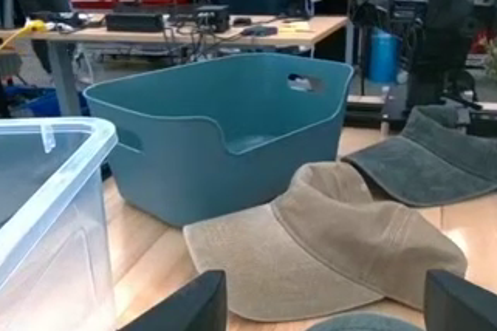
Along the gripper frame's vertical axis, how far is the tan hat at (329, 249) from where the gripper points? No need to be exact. down 4 in
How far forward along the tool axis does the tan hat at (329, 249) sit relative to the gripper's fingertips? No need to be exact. 10 in
